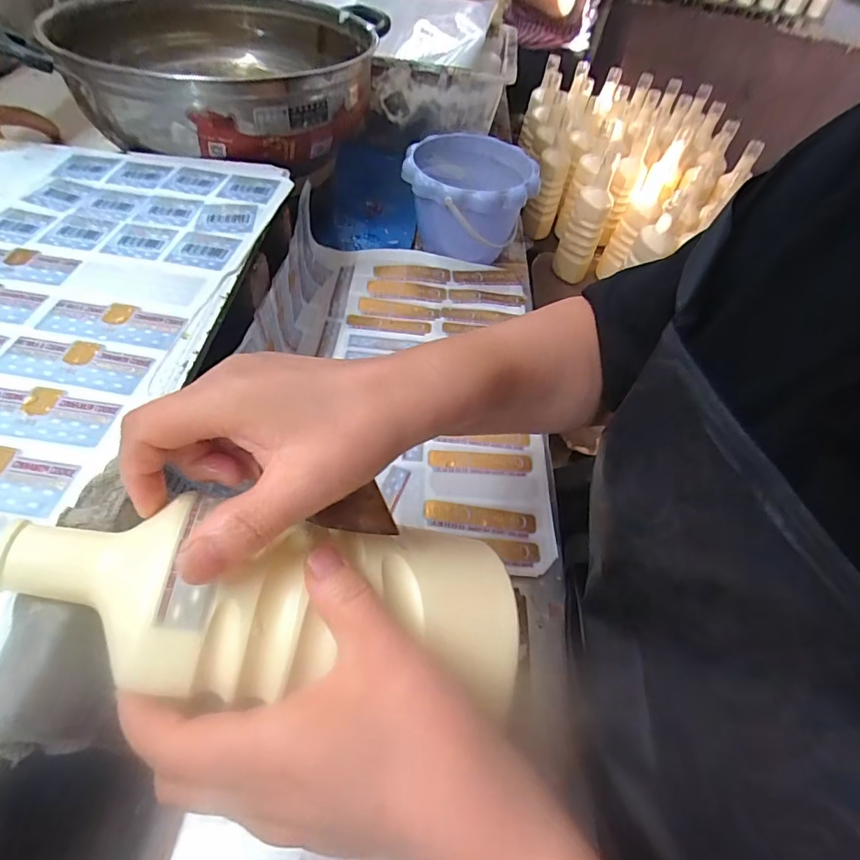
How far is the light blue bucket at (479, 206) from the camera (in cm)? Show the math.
Opposite edges: (400, 175), (540, 175)
Actual span: about 17.3 cm
Span in pixels = 540 - 400 = 140 px
Focal length: about 500 px
Distance = focal length * actual span / span in pixels = 500 * 17.3 / 140 = 61.8 cm
